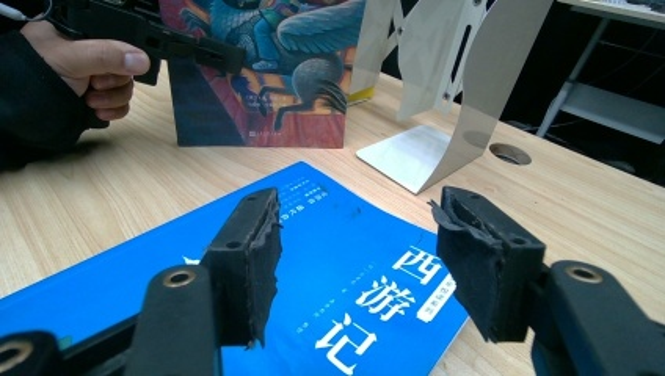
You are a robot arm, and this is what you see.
Between the point at x=535, y=173 and the point at x=534, y=274, which is further from where the shot was taken?
=> point at x=535, y=173
Which one is more distant from the lens: the point at x=363, y=278 or the point at x=71, y=245?
=> point at x=71, y=245
Distance from the point at x=535, y=173 to the point at x=47, y=231, in metres?
=> 0.451
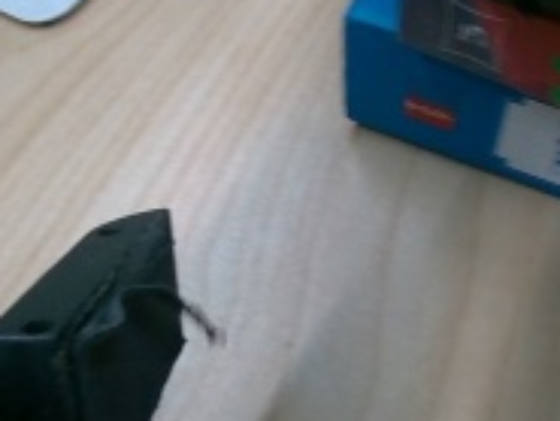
Between the point at x=552, y=395 and the point at x=228, y=307, which is further from where the shot was taken?
=> point at x=228, y=307
Which one is more distant from the lens: the point at x=52, y=98 or the point at x=507, y=16?
=> point at x=52, y=98
Distance from the point at x=52, y=98 to the point at x=552, y=395, in metres?
=> 0.134
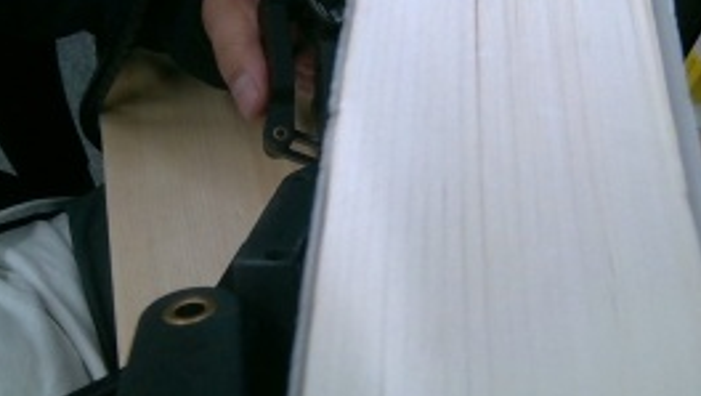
Between the point at x=497, y=139 and the point at x=49, y=394, which is further from where the shot was taken?
=> point at x=49, y=394
Distance from the point at x=612, y=110 to the point at x=497, y=139, in metres?
=> 0.015
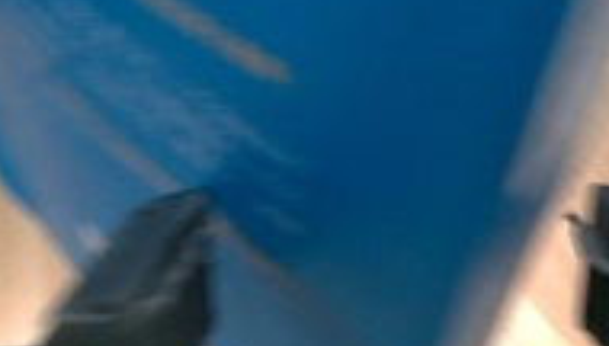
Between the point at x=27, y=139 and the point at x=325, y=113, which is further from where the shot was taken?
=> point at x=27, y=139
Distance from the point at x=325, y=113 to the point at x=27, y=139, in metres?
=> 0.124
